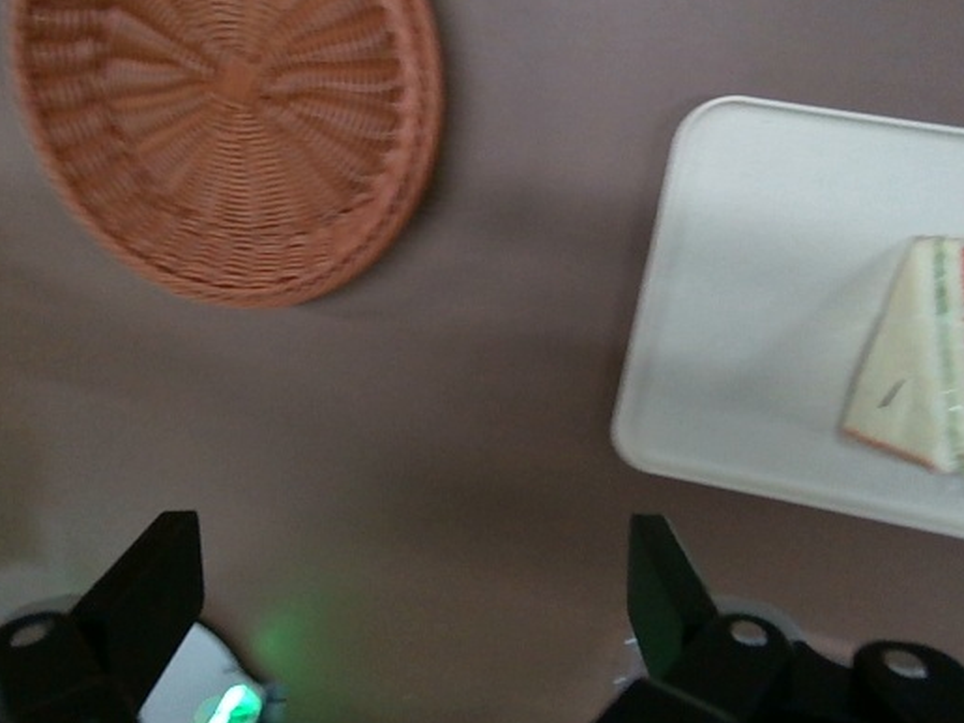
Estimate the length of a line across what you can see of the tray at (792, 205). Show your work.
Actual span ≈ 27.0 cm
Edges: (836, 511), (914, 121)
Span in pixels = √((914 - 836)² + (511 - 121)²) = 398 px
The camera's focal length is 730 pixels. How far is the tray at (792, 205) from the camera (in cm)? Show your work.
Depth = focal length × actual span / span in pixels = 730 × 27.0 / 398 = 49.5 cm
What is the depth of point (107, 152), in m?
0.52
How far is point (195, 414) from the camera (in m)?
0.60
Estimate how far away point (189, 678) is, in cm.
62.9
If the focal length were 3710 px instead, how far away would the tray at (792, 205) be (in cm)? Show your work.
Depth = focal length × actual span / span in pixels = 3710 × 27.0 / 398 = 251.7 cm
